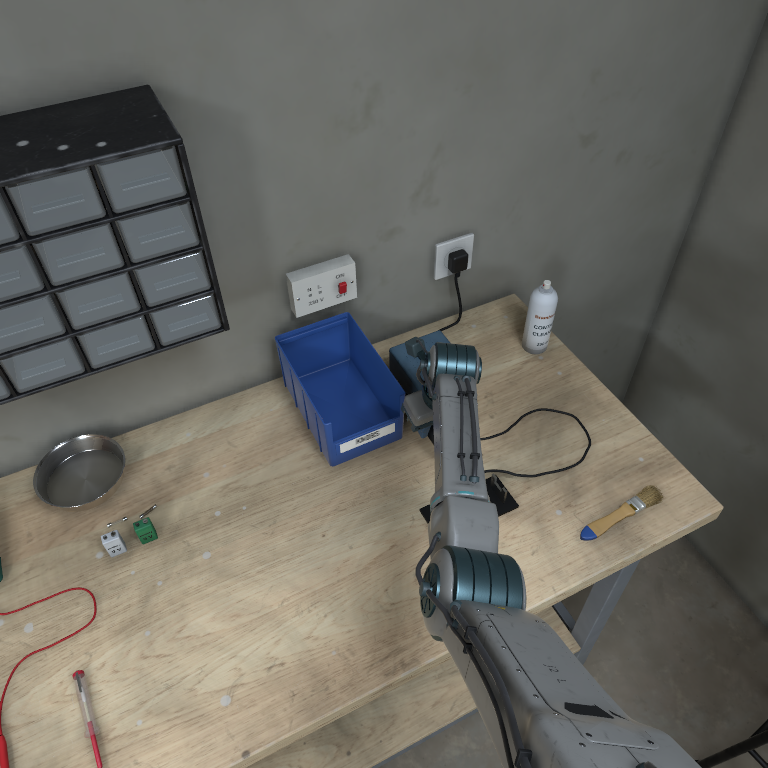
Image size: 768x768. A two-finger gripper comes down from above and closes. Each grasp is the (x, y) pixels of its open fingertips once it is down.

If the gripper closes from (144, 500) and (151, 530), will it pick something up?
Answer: No

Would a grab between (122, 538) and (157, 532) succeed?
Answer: No

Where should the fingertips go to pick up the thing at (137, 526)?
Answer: [[134, 539], [159, 527]]

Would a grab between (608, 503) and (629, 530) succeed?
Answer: Yes

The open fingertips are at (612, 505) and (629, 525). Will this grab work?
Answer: Yes

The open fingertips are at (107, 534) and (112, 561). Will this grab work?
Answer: Yes

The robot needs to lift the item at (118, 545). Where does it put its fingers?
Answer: [[99, 562], [127, 528]]

